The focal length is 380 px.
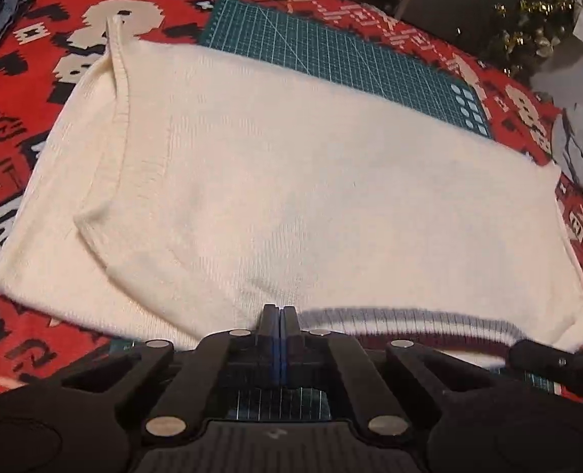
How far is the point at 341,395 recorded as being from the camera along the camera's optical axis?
0.260 ft

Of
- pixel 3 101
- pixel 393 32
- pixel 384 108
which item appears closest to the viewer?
pixel 3 101

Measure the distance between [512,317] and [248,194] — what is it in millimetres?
193

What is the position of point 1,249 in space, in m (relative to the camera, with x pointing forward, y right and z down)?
(0.139, -0.136, 0.007)

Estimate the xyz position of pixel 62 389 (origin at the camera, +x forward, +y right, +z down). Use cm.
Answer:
(6.3, -4.7, 3.2)

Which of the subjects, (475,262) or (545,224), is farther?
(545,224)

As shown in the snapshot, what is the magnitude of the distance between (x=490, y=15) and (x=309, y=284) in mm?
1841

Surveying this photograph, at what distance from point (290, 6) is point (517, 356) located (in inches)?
14.91

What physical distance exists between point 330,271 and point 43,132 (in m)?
0.188

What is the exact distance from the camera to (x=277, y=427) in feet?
0.201

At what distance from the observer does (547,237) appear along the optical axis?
0.276 meters

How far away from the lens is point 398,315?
192mm

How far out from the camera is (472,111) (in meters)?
0.363

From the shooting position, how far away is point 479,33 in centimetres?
142.3

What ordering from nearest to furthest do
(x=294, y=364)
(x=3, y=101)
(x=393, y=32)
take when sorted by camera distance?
(x=294, y=364) → (x=3, y=101) → (x=393, y=32)

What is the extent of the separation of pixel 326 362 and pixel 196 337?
0.252ft

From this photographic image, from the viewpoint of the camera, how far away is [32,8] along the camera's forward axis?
8.99 inches

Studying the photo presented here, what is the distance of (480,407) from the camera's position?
0.203 feet

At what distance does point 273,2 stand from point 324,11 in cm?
6.1

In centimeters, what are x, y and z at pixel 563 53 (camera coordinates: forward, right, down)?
(117.1, 119.4, -78.3)

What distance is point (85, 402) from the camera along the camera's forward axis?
0.198 feet

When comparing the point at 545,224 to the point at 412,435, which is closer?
the point at 412,435

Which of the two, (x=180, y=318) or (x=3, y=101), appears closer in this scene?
(x=180, y=318)
